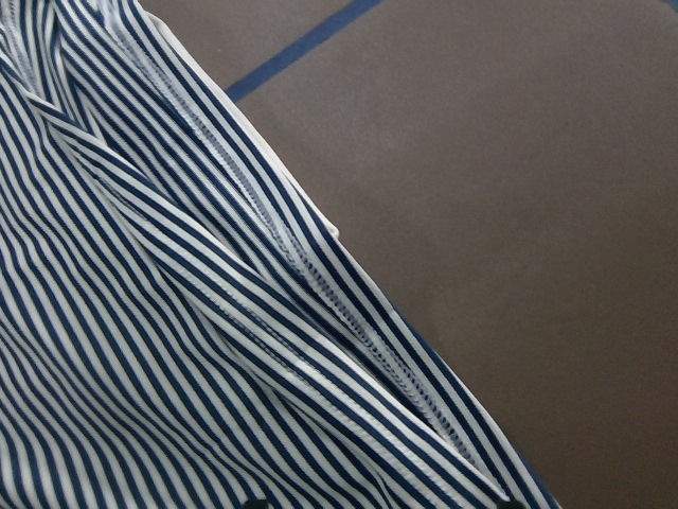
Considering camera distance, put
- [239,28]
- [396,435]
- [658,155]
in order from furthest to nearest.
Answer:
[239,28], [658,155], [396,435]

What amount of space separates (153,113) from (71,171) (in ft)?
0.161

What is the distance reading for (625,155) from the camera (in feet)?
0.688

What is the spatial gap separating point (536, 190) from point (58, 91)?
0.238m

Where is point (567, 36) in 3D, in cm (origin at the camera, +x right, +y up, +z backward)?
(10.6, 10.1, -22.7)

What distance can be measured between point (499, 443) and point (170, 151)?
192mm

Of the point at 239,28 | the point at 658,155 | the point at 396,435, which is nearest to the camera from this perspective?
the point at 396,435

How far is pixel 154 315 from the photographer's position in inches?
8.57

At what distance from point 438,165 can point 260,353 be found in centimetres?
11.3

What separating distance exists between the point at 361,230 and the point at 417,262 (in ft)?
0.095

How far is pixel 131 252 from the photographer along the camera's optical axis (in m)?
0.224

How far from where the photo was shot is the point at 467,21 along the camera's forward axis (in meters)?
0.237

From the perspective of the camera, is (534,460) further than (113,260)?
No

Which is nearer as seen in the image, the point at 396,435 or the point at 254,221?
the point at 396,435

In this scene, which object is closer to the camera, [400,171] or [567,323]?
[567,323]

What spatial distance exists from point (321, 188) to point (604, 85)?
5.31 inches

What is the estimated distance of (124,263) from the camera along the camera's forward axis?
223 millimetres

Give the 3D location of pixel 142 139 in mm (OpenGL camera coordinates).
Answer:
(-96, 55, -238)

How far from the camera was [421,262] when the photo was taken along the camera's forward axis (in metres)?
0.213

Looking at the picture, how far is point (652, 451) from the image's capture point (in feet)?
0.594

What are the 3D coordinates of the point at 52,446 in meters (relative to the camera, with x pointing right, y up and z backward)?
(-0.126, -0.085, -0.214)

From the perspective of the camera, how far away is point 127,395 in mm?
204

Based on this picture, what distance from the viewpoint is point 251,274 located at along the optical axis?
203mm
